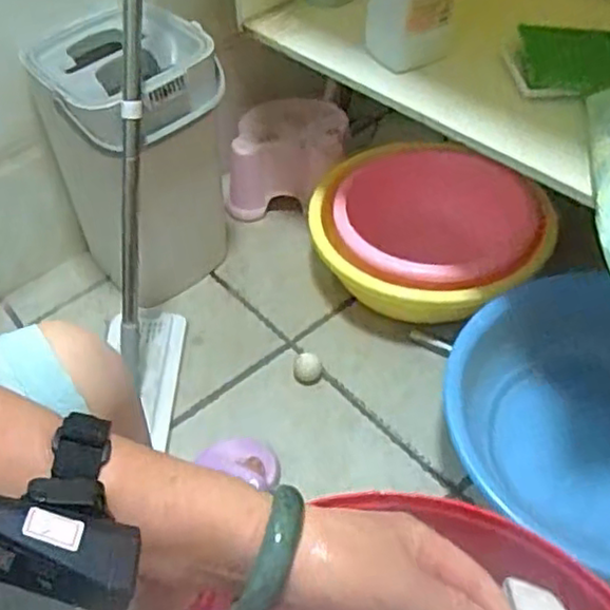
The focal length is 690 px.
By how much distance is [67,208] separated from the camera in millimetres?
1034

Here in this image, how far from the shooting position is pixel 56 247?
1076mm

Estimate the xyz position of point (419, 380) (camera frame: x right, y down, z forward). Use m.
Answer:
(0.145, 0.101, 0.982)

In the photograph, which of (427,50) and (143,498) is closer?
(143,498)

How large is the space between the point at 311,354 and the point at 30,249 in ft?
1.592

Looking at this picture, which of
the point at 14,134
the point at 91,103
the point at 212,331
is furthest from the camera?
the point at 212,331

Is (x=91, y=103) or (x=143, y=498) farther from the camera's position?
(x=91, y=103)

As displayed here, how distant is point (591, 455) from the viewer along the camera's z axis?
0.883 metres

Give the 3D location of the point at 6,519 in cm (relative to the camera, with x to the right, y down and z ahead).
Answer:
(-12.3, 8.8, 26.7)

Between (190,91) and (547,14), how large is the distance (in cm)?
47.9

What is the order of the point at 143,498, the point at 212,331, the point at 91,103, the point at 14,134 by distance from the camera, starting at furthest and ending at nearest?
the point at 212,331
the point at 14,134
the point at 91,103
the point at 143,498

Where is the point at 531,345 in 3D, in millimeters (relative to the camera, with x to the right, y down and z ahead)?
(264, 48, 906)

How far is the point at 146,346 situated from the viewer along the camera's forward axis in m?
0.977

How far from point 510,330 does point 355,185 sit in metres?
0.315

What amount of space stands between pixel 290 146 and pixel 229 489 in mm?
872

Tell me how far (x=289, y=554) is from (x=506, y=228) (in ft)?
2.373

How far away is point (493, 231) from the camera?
969mm

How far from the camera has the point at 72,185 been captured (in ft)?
3.293

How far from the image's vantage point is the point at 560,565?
0.472 m

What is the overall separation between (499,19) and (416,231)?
0.301 m

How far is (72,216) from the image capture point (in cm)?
104.9

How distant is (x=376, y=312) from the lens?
1063 mm
